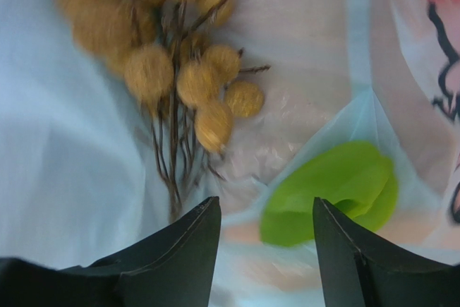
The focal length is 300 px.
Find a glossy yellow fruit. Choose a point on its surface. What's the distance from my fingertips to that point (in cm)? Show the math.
Where the fingertips would meet: at (266, 203), depth ≈ 14.9 cm
Glossy yellow fruit: at (243, 98), depth ≈ 18.8 cm
Forward = object depth - fingertip depth = 18.8 - 14.9 = 3.9 cm
Right of the fingertips ≈ -1.4 cm
Down from the fingertips ≈ -6.0 cm
Straight-line distance = √(forward² + right² + down²) = √(3.9² + (-1.4)² + (-6.0)²) = 7.3 cm
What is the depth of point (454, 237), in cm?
20.0
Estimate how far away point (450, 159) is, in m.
0.181
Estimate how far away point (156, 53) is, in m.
0.174
